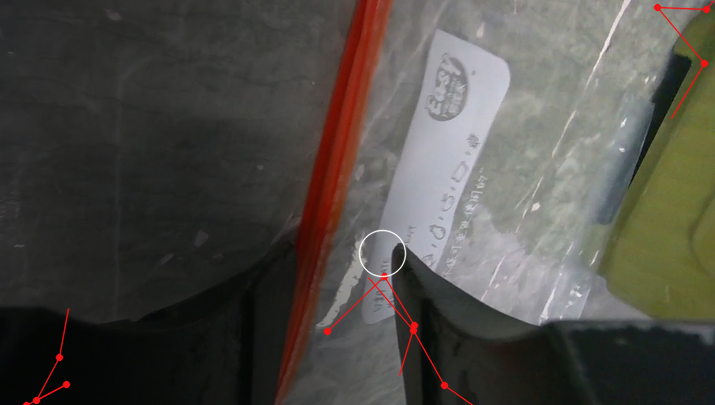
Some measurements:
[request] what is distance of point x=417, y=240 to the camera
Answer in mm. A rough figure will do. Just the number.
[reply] 191
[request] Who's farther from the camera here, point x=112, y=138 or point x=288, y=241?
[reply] point x=288, y=241
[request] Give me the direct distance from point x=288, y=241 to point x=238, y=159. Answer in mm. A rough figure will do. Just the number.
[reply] 41
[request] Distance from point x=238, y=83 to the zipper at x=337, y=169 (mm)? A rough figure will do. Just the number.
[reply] 49
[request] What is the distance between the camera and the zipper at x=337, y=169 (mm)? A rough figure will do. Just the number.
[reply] 146
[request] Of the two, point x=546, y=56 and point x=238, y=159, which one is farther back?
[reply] point x=546, y=56
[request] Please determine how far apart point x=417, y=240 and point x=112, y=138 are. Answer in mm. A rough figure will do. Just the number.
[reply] 139
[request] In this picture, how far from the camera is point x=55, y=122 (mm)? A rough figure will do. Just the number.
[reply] 96
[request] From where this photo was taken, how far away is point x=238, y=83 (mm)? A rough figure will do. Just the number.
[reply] 116
